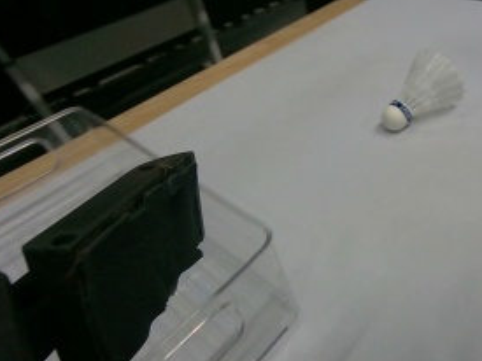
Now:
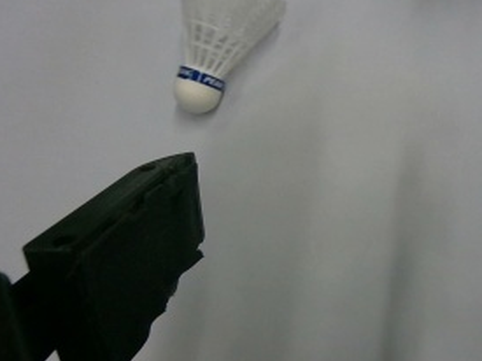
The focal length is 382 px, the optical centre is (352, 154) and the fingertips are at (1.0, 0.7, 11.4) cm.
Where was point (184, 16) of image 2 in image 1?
[408, 77]
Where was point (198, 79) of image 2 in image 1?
[400, 108]
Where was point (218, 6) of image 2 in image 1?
[428, 75]
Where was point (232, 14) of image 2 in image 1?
[433, 82]
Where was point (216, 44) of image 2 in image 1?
[418, 93]
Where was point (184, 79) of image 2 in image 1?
[393, 106]
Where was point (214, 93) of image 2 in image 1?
[404, 120]
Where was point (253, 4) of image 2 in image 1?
[447, 81]
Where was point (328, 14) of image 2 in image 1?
out of view
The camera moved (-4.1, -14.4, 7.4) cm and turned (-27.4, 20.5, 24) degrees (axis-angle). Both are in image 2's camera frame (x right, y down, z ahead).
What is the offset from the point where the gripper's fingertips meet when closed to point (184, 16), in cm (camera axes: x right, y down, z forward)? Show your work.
Same point in image 1: (408, 77)
Lens distortion: small
Corrected for the turn = (408, 77) rotated by (27.4, -20.5, -24) degrees = (172, -145)
Parallax in y = -145 − 16 = -161 px
Pixels from centre = -145 − 154 = -299 px
Depth = (focal length × move down − pixels from centre × move ahead) / parallax = (382 × (-14.4) − (-299) × 7.4) / (-161) = (-5500.8 − (-2212.6)) / (-161) = -3288.2 / (-161) = 20.4 cm
Right of the camera = (x − centre x) × depth / focal length = (184 − 352) × 20.4 / 382 = -9.0 cm
Down from the camera = (y − centre y) × depth / focal length = (16 − 154) × 20.4 / 382 = -7.4 cm
Offset = (right, down, depth) − fingertips = (-9.0, -7.4, 20.4) − (1.0, 0.7, 11.4) = (-10.0, -8.1, 9.0) cm
Between the fingers? no
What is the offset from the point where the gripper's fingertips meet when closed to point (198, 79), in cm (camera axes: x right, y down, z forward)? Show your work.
Same point in image 1: (400, 108)
Lens distortion: small
Corrected for the turn = (400, 108) rotated by (27.4, -20.5, -24) degrees = (184, -96)
Parallax in y = -96 − 79 = -175 px
Pixels from centre = -96 − 154 = -250 px
Depth = (focal length × move down − pixels from centre × move ahead) / parallax = (382 × (-14.4) − (-250) × 7.4) / (-175) = (-5500.8 − (-1850)) / (-175) = -3650.8 / (-175) = 20.9 cm
Right of the camera = (x − centre x) × depth / focal length = (198 − 352) × 20.9 / 382 = -8.4 cm
Down from the camera = (y − centre y) × depth / focal length = (79 − 154) × 20.9 / 382 = -4.1 cm
Offset = (right, down, depth) − fingertips = (-8.4, -4.1, 20.9) − (1.0, 0.7, 11.4) = (-9.4, -4.8, 9.5) cm
Between the fingers? no
